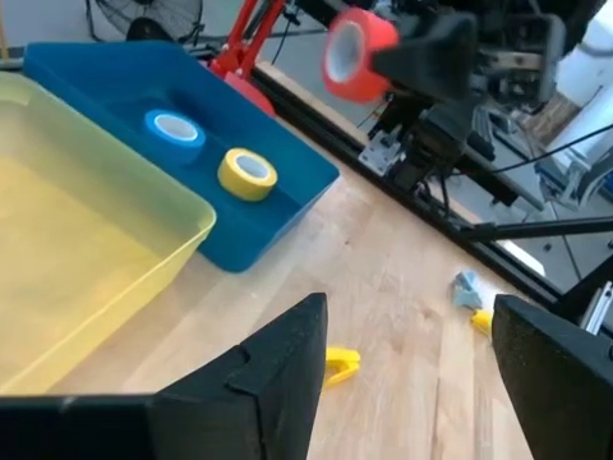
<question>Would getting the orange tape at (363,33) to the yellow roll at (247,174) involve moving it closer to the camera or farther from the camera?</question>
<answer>farther</answer>
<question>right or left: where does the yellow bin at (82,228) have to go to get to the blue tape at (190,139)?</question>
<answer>right</answer>
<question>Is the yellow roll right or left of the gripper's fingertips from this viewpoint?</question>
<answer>left</answer>
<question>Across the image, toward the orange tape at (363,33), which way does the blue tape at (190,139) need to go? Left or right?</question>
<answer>right</answer>
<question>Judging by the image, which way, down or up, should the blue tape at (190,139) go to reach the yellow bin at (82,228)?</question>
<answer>down</answer>
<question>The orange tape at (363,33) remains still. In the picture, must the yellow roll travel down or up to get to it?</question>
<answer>up</answer>
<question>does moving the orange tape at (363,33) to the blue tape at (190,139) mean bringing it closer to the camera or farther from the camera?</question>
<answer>farther</answer>
